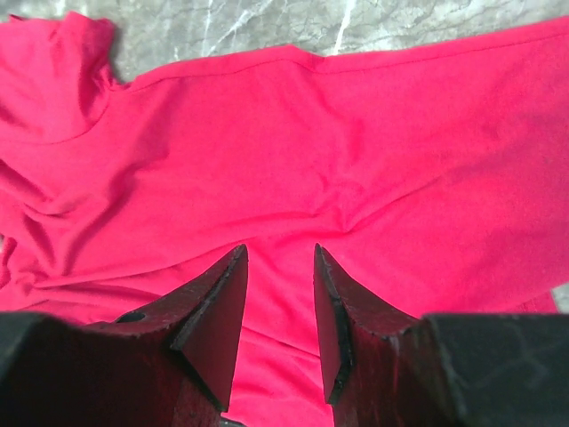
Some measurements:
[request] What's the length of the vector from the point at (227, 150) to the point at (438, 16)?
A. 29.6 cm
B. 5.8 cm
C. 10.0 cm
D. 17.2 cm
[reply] D
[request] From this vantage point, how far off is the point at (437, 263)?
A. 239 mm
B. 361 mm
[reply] A
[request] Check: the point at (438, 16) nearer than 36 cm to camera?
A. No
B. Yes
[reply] B
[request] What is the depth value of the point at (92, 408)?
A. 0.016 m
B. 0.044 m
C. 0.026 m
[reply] B
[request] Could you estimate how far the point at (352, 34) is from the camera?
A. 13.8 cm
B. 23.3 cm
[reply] B
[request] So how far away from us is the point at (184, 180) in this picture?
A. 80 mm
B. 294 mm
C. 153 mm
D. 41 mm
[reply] B
